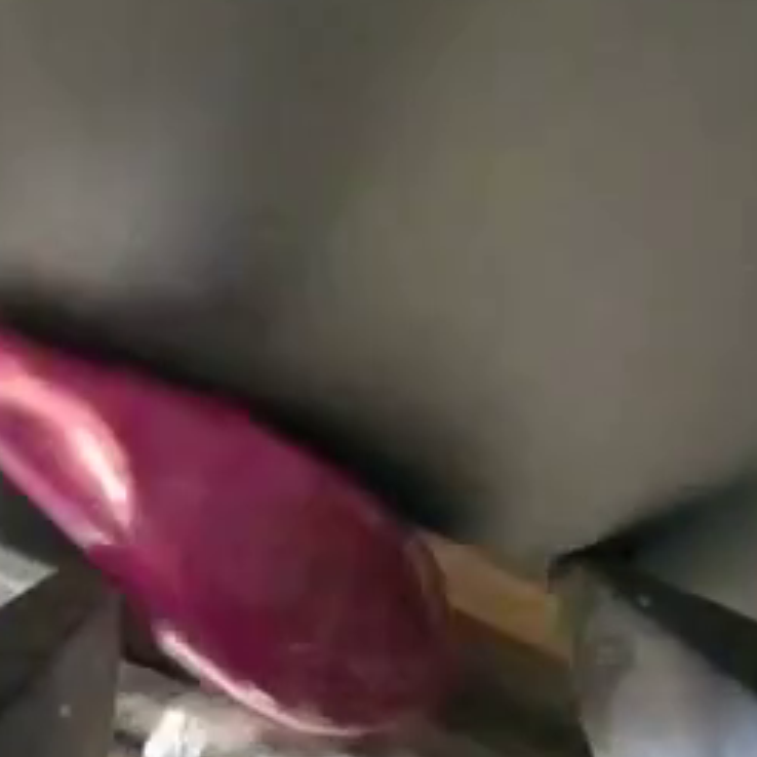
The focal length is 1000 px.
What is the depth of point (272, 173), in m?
0.075
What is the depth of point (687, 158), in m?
0.062
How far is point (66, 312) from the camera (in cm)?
9.9
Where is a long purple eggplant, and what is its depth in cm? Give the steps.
Pixel: (281, 580)
Opposite edges: (137, 605), (258, 423)
Size in the image = √((258 − 137)² + (605 − 423)²) = 219 px
Actual size ≈ 2.1 cm
Distance from the camera = focal length × actual size ÷ size in the image = 1000 × 2.1 ÷ 219 = 9.6 cm
